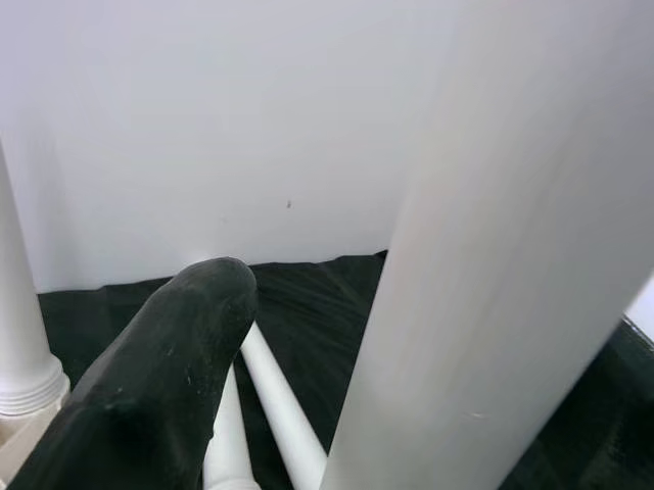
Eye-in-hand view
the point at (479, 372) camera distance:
2.4 inches
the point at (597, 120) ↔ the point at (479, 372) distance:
1.8 inches
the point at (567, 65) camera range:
2.7 inches
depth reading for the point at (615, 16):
2.6 inches
